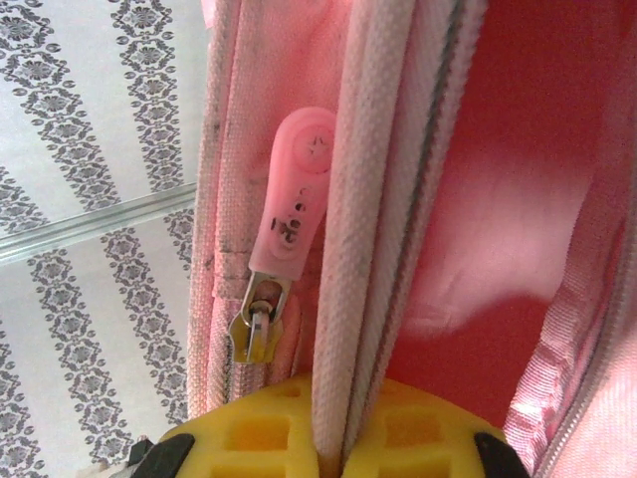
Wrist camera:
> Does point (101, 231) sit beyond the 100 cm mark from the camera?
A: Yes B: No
B
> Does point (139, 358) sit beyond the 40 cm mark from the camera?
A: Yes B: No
A
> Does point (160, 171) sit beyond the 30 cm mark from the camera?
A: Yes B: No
A
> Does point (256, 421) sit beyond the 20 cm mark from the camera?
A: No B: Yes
A
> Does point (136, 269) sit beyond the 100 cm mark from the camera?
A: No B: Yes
A
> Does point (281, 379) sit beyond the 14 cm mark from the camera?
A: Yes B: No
B
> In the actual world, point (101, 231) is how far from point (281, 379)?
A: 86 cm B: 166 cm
A
